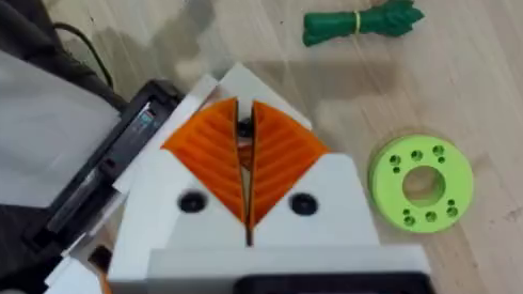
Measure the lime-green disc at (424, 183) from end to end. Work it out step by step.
Real span ≈ 8.9 cm
Edges: (369, 183), (472, 183)
Apparent span = 472 - 369 = 103 px
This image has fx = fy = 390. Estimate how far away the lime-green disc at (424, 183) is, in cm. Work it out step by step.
Depth = focal length * real span / apparent span = 390 * 8.9 / 103 = 33.7 cm
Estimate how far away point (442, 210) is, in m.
0.350
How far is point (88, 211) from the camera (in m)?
0.197
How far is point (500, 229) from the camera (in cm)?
36.6
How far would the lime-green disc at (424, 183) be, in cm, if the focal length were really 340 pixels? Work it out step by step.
Depth = focal length * real span / apparent span = 340 * 8.9 / 103 = 29.4 cm
